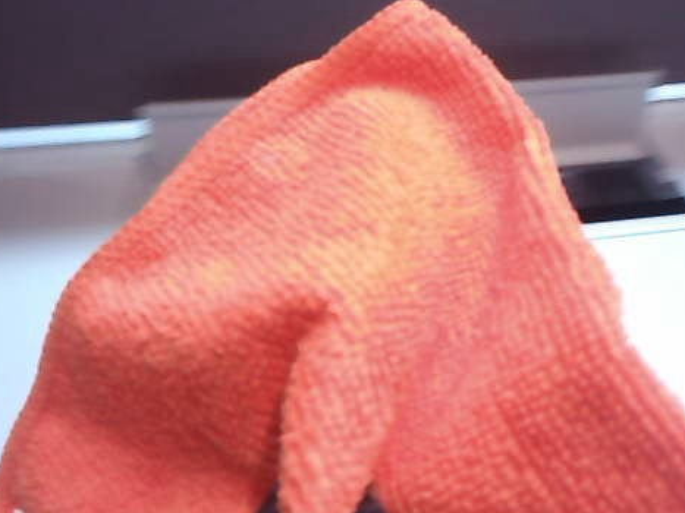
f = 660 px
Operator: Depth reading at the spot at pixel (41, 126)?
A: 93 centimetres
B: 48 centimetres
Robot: B: 48 centimetres
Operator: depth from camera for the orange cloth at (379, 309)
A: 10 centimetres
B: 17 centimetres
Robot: A: 10 centimetres
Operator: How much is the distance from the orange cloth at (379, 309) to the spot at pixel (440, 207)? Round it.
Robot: 2 centimetres
